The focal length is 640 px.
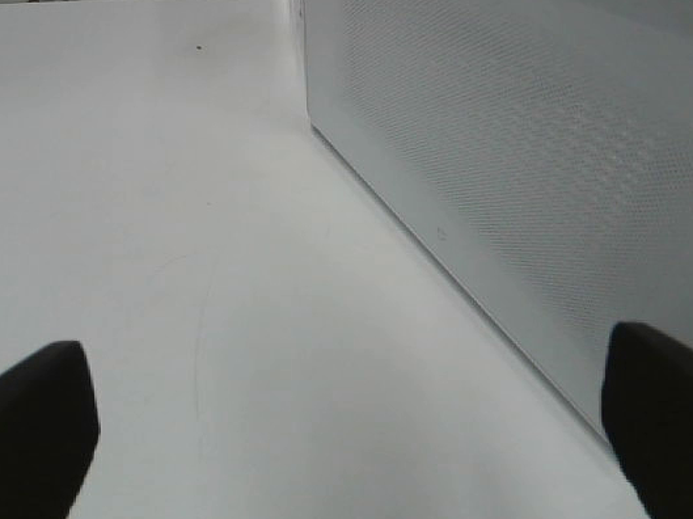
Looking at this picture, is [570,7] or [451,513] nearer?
[570,7]

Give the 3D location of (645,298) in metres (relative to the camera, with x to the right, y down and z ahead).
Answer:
(0.136, 0.017, 0.297)

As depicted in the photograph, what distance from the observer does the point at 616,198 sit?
0.936ft

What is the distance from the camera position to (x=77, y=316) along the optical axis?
0.427 meters

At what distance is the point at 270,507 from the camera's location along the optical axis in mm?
353

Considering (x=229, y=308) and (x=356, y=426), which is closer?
(x=356, y=426)

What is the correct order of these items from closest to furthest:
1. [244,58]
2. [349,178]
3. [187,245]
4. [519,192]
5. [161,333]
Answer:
[519,192] → [161,333] → [187,245] → [349,178] → [244,58]

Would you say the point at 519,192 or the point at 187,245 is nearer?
the point at 519,192

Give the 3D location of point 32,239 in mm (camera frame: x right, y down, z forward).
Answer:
(-225, -15, 467)

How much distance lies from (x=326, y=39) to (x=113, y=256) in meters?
0.214

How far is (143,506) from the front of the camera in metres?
0.352

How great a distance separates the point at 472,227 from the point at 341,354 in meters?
0.115

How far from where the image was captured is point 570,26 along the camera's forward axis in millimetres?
265

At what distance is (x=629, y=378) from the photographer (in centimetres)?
11.3

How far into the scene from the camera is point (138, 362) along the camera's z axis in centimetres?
40.6

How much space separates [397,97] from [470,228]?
0.094 m

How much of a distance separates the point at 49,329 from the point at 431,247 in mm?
259

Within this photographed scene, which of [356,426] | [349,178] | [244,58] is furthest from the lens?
[244,58]

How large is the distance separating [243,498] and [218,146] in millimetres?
289

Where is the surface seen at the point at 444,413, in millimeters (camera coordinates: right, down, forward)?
(58, 91, 388)

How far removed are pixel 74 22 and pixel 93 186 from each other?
0.792ft

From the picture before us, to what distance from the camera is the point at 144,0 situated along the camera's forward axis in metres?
0.672

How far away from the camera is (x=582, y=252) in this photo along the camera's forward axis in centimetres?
31.9
